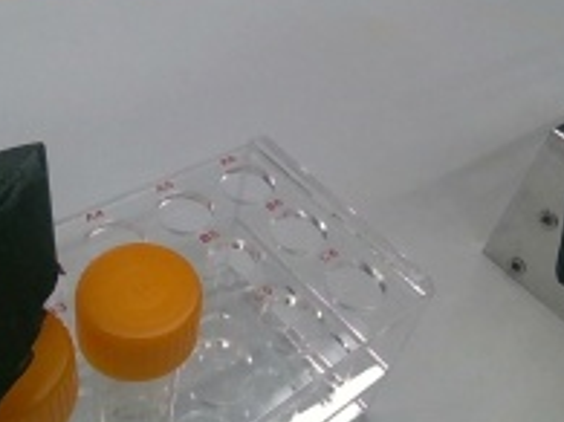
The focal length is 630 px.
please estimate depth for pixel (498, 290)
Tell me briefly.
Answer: About 28.5 cm from the camera.
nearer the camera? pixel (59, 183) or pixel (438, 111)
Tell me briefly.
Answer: pixel (59, 183)
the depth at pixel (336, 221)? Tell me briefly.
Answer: Maybe 19.4 cm.
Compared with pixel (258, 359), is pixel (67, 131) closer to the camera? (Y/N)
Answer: N
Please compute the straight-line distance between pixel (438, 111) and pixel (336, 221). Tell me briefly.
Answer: Around 20.9 cm.
